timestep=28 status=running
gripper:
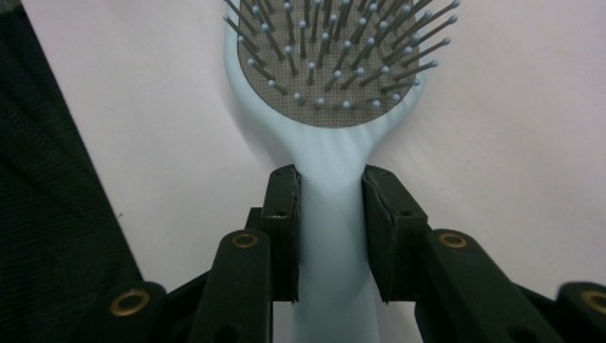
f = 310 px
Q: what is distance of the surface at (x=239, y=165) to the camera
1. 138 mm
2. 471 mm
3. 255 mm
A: 1.
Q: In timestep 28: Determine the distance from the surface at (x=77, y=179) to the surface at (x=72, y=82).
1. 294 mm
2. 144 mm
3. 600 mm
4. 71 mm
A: 4.
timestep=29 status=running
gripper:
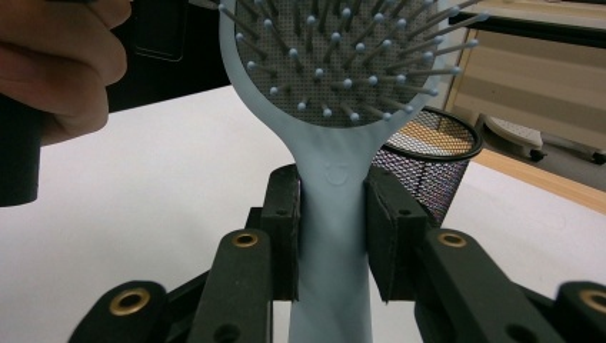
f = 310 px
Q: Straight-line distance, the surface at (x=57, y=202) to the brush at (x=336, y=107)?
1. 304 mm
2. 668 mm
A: 1.
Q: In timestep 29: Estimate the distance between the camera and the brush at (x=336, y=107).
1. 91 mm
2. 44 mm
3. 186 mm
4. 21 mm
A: 1.
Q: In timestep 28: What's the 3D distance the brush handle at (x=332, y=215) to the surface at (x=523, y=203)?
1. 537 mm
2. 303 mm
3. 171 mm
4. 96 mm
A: 4.
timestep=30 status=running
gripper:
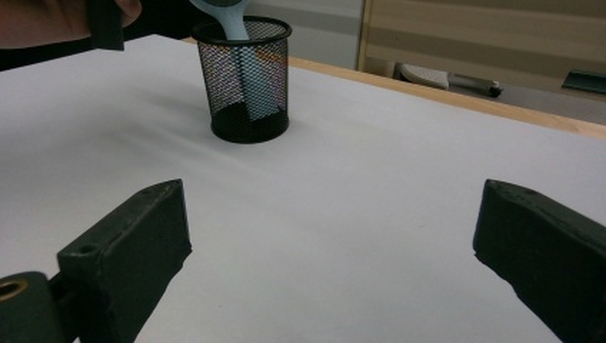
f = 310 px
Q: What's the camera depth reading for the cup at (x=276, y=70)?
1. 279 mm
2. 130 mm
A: 1.
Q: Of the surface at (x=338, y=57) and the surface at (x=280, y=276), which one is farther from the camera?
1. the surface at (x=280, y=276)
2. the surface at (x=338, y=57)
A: 2.
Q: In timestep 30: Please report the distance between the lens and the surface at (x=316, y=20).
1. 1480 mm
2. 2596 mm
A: 1.
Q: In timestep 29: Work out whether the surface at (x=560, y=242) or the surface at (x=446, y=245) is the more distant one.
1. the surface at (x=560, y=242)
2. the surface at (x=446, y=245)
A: 1.
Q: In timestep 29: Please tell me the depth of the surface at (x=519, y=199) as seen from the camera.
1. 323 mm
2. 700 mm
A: 1.
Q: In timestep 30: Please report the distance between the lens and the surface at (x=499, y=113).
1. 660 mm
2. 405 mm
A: 2.
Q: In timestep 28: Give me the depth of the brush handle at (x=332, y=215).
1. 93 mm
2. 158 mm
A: 1.
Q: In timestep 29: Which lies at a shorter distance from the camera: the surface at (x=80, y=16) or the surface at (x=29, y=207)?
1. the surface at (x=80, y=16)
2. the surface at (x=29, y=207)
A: 1.
